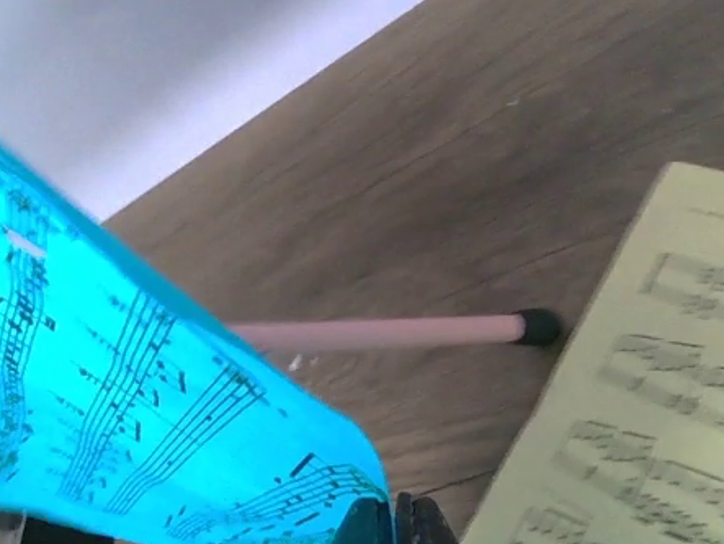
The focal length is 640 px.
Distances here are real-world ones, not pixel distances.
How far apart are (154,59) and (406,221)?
300 millimetres

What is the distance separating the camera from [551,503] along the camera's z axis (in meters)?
0.292

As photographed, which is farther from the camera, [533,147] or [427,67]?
[427,67]

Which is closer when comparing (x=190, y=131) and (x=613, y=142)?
(x=613, y=142)

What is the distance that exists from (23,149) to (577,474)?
0.612 m

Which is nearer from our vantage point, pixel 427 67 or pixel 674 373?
pixel 674 373

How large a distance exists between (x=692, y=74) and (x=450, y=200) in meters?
0.157

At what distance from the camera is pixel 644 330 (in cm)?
30.3

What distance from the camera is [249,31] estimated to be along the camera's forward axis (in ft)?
1.853

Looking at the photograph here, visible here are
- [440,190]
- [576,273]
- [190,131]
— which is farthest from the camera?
[190,131]

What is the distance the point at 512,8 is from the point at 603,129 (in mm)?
151

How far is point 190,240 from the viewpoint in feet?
1.973

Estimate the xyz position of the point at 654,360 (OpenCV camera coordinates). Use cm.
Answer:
(13.8, 4.2, 29.4)

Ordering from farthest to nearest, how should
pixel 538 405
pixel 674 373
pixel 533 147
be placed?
pixel 533 147, pixel 538 405, pixel 674 373

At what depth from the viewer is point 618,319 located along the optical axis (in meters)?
0.313

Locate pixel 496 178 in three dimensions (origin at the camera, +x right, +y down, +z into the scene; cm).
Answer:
(8.5, -5.9, 40.6)

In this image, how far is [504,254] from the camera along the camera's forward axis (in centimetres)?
37.5

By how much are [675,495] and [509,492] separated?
0.078m

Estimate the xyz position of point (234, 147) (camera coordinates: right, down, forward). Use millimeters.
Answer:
(-123, -120, 629)

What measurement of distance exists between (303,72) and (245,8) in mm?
76

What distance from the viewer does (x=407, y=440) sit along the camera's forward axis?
35.7 cm

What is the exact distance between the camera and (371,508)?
0.084m

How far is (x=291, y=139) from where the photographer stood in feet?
1.875
